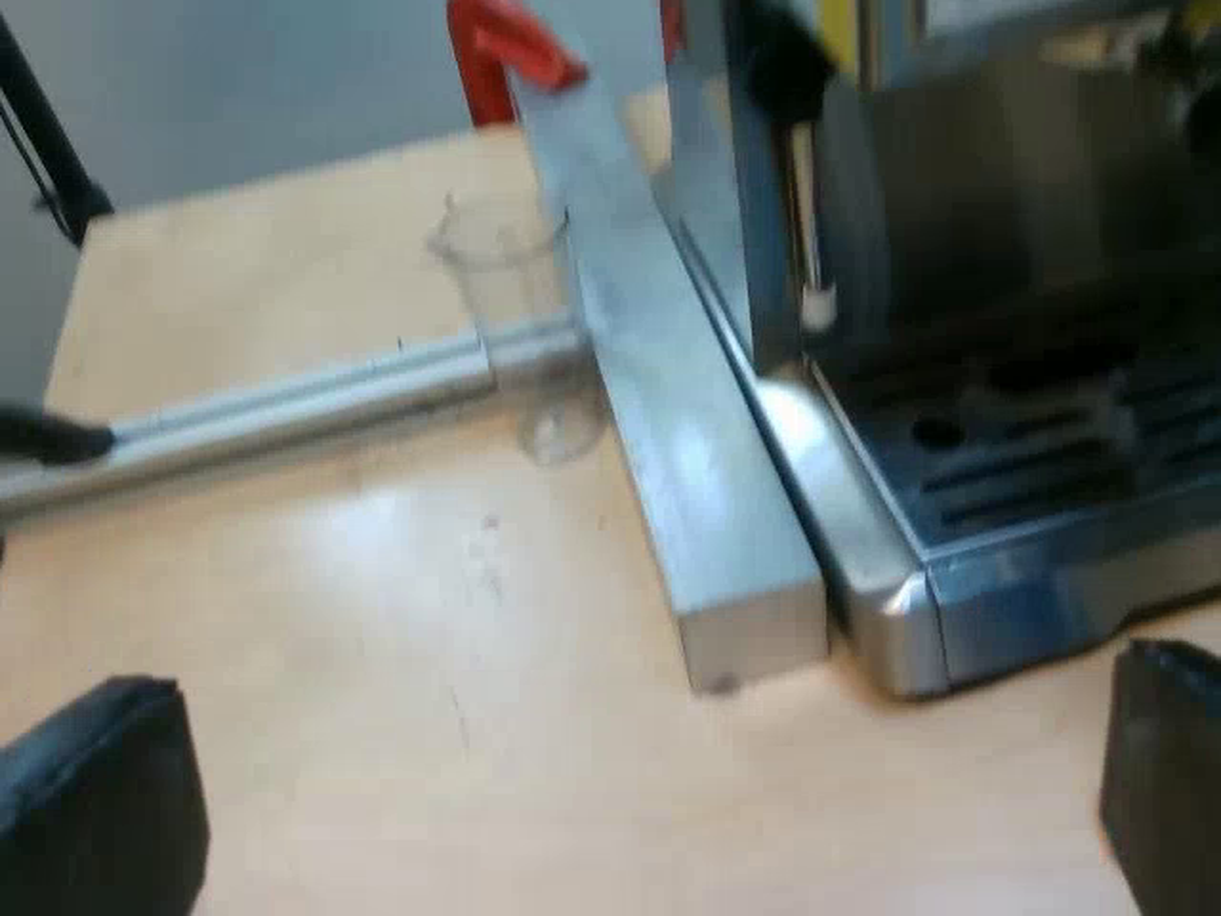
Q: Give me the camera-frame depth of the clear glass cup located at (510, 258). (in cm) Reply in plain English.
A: Looking through the camera, the clear glass cup located at (510, 258) is about 43.7 cm away.
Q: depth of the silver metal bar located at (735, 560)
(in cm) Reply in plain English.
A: The distance from the camera to the silver metal bar located at (735, 560) is 39.5 cm.
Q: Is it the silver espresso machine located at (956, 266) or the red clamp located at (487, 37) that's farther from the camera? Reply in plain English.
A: Looking at the silver espresso machine located at (956, 266) and the red clamp located at (487, 37), the one further back is the red clamp.
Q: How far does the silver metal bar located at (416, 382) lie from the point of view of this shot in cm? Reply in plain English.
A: The silver metal bar located at (416, 382) sits 52.8 cm from the camera.
